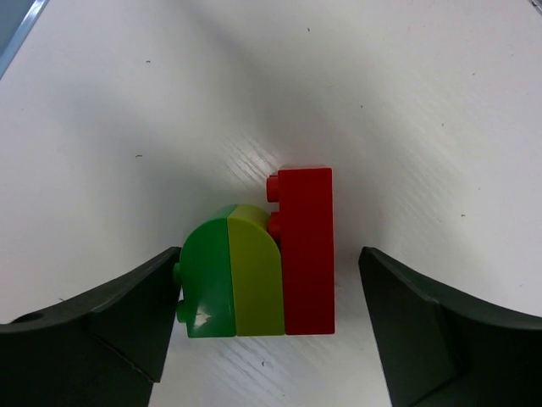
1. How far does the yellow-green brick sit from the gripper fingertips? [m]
0.029 metres
